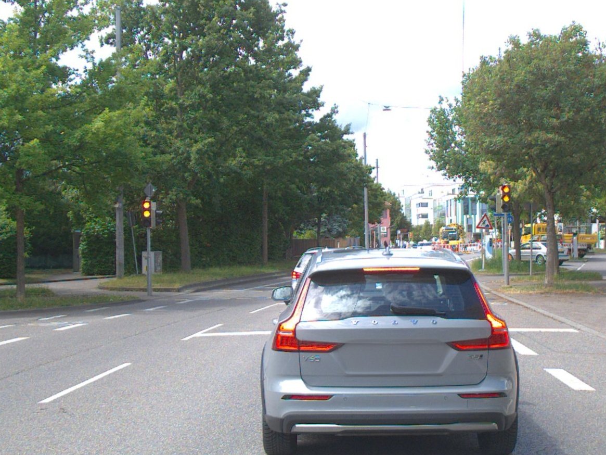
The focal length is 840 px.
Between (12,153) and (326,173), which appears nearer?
(12,153)

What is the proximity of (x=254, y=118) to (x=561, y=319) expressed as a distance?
20.0m

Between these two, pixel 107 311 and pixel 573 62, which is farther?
pixel 107 311

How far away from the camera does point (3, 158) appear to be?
25.2 meters

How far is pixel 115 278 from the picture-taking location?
36508mm

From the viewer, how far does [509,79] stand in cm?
2369

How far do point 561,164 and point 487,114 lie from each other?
272 centimetres

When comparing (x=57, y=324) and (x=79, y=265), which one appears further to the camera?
(x=79, y=265)

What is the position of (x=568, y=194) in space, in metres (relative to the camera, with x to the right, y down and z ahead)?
(8.32, -0.99, 26.08)

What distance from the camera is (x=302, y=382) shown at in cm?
543

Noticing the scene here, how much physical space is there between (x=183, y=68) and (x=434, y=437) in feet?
99.7

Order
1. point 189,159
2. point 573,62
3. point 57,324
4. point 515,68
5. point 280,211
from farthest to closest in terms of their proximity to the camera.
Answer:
point 280,211, point 189,159, point 515,68, point 573,62, point 57,324

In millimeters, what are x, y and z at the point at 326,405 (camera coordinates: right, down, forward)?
(148, 1073, 5305)

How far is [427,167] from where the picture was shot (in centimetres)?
4196

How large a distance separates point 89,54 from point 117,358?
14.8 meters

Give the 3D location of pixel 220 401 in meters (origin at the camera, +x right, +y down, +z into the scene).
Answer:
(-0.84, 1.68, 8.52)

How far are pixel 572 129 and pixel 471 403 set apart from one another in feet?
65.4

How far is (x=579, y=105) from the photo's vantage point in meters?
22.2

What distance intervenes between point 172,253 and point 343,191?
15.7 metres

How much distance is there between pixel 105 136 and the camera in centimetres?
2427

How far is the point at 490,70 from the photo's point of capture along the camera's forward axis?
25.7 metres

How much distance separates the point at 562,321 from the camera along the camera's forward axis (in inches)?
638

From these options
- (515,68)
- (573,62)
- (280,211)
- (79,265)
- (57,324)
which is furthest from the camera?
(280,211)
